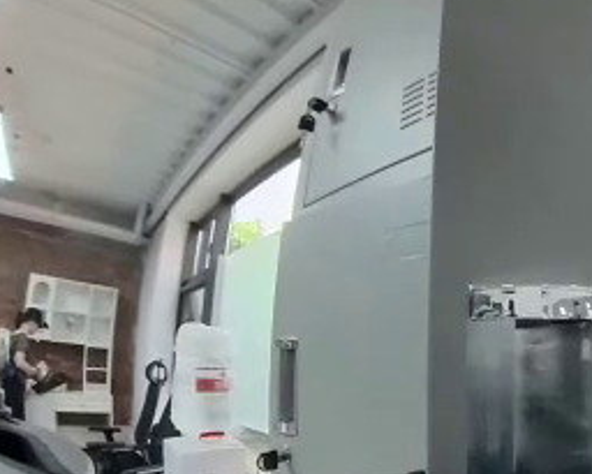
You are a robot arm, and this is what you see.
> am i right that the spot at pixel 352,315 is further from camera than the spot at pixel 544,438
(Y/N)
Y
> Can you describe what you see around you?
A tall grey metal cabinet fills the right side of the view, with a window and a white container with a red label beside it. In the background on the left, a person in a dark cap stands near white shelving against a brick wall. A pale ridged ceiling stretches overhead.
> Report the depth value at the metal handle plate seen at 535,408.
Looks like 7.8 cm.
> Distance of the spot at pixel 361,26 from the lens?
It's roughly 53.7 cm from the lens.
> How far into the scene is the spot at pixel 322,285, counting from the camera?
The spot at pixel 322,285 sits about 38.5 cm away.
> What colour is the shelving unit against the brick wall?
The shelving unit is white.
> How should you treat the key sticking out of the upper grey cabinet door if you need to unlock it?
Grip it firmly and turn gently.
